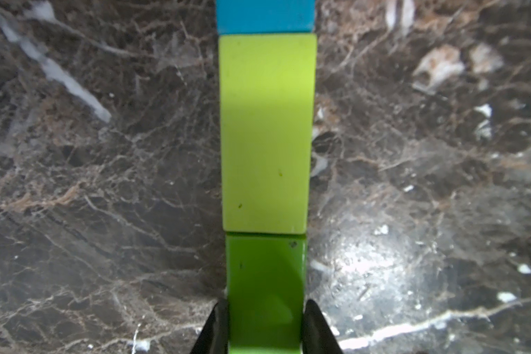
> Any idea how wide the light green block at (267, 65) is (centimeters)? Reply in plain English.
In reality, the light green block at (267, 65) is 2.9 cm wide.
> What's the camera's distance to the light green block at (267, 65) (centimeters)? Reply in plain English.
In camera coordinates, the light green block at (267, 65) has a depth of 7.2 cm.
